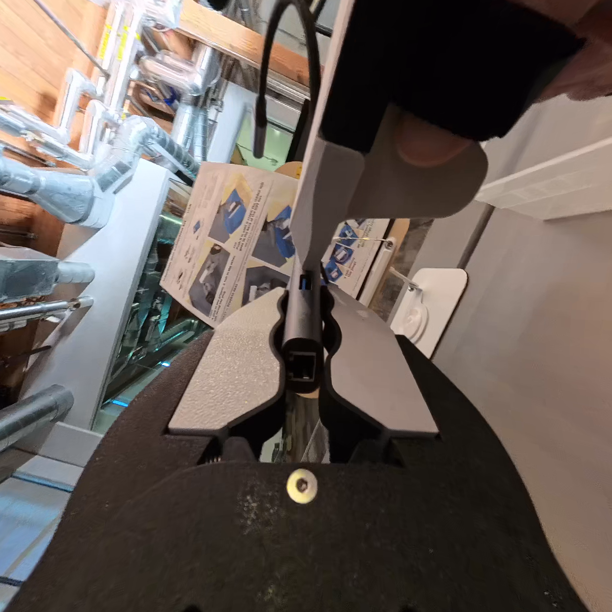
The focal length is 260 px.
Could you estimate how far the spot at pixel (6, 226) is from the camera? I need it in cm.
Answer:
230.4
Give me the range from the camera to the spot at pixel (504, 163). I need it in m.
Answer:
0.406
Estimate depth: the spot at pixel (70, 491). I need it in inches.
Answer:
100.8
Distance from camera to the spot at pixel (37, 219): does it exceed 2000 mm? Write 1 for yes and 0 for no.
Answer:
1
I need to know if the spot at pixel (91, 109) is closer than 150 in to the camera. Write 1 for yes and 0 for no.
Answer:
1
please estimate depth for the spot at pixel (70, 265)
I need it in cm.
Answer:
232.3
